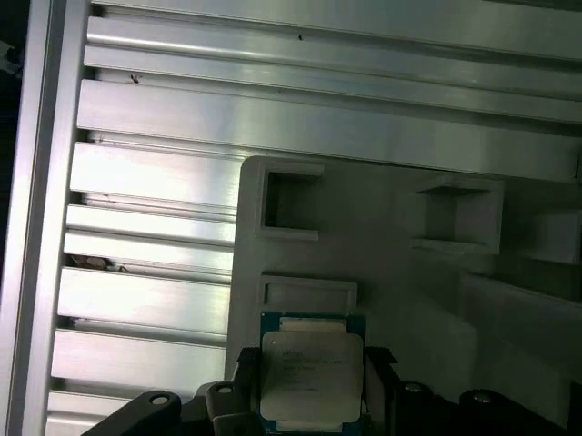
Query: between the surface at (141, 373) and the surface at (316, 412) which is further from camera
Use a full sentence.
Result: Of the surface at (141, 373) and the surface at (316, 412), the one with the larger depth is the surface at (141, 373).
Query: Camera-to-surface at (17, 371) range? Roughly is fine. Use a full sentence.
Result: The camera sees the surface at (17, 371) at a depth of 23 cm.
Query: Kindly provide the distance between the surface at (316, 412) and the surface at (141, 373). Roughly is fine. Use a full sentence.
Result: Measured point to point, the surface at (316, 412) and the surface at (141, 373) are 13 cm apart.
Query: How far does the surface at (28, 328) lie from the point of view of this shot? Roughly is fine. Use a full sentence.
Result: Relative to the camera, the surface at (28, 328) sits at a depth of 23 cm.
